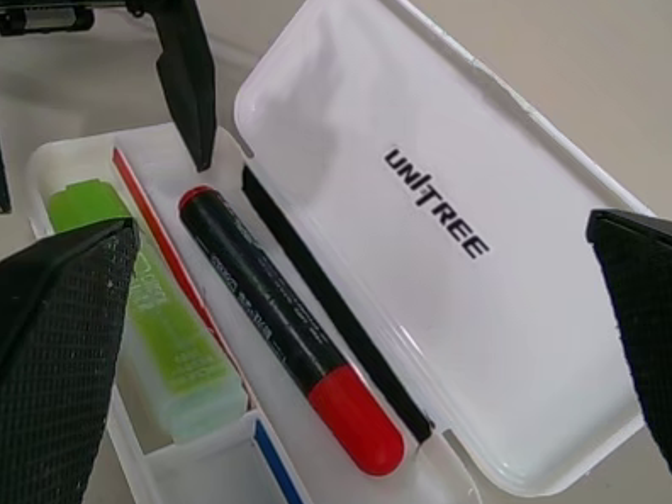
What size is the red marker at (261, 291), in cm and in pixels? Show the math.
Real size ~ 12.6 cm
Opposite edges: (188, 194), (393, 468)
Apparent size = sqrt((393 - 188)**2 + (468 - 194)**2) = 342 px
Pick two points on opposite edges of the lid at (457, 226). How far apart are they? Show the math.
Real size ~ 9.4 cm
Opposite edges: (361, 315), (558, 133)
Apparent size = sqrt((558 - 361)**2 + (315 - 133)**2) = 268 px
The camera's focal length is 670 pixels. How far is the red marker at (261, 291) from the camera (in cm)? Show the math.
Distance from the camera = focal length * real size / apparent size = 670 * 12.6 / 342 = 24.7 cm
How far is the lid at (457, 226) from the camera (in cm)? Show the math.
Distance from the camera = focal length * real size / apparent size = 670 * 9.4 / 268 = 23.5 cm
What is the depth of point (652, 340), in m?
0.085
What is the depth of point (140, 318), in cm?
21.4
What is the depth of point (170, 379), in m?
0.201
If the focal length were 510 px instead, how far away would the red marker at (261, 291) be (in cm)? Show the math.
Distance from the camera = focal length * real size / apparent size = 510 * 12.6 / 342 = 18.8 cm
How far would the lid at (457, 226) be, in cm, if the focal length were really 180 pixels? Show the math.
Distance from the camera = focal length * real size / apparent size = 180 * 9.4 / 268 = 6.3 cm
